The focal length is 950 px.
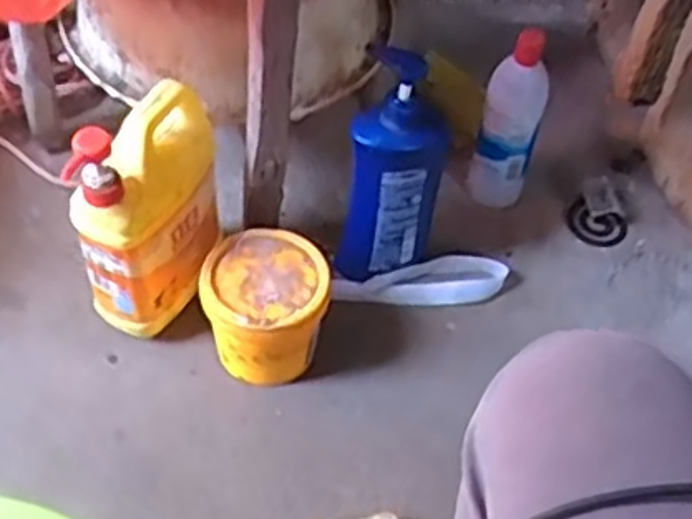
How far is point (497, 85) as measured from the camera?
3.058 feet

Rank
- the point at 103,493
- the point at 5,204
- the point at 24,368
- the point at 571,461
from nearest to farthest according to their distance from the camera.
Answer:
the point at 571,461 → the point at 103,493 → the point at 24,368 → the point at 5,204

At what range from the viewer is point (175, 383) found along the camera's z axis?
2.877 feet

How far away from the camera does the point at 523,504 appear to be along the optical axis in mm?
406

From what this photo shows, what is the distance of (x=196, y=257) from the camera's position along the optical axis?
0.911 m

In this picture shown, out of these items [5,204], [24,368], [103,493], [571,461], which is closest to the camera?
[571,461]

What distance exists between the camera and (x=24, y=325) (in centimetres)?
92.2

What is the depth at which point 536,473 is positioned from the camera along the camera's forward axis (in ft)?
1.324

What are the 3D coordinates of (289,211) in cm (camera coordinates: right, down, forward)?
(-6.2, -5.2, 106.3)

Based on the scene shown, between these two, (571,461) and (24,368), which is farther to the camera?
(24,368)

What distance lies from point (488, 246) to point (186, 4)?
0.381 metres

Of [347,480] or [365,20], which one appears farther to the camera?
[365,20]

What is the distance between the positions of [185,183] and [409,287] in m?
0.259

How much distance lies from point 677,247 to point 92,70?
24.47 inches

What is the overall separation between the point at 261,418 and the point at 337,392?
0.248ft

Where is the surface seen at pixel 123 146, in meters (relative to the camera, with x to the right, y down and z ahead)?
(-0.184, -0.092, 0.806)

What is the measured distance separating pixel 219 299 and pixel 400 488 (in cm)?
22.9

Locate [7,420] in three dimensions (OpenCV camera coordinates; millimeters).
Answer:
(-303, 144, 850)

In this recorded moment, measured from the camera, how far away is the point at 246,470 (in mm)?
824

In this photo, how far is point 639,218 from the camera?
3.374 ft

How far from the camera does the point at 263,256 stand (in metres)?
0.866

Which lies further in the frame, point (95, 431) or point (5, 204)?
point (5, 204)

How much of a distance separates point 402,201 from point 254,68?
18.0 cm
